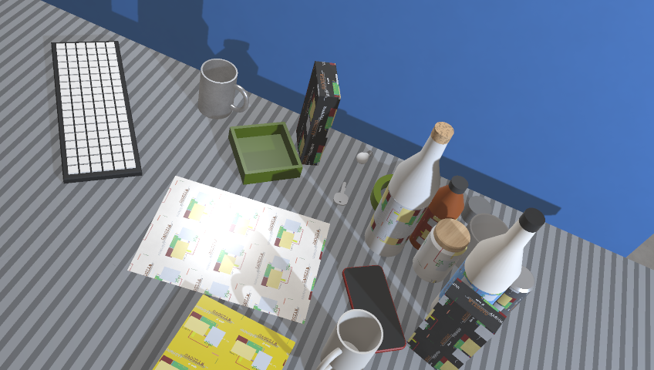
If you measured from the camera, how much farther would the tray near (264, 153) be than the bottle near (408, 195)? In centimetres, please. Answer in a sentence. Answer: How much farther the tray near (264, 153) is than the bottle near (408, 195) from the camera: 22.0 cm.
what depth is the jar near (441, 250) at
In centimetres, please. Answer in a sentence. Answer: The depth of the jar near (441, 250) is 99.9 cm.
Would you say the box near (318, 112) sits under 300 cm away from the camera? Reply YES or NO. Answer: YES
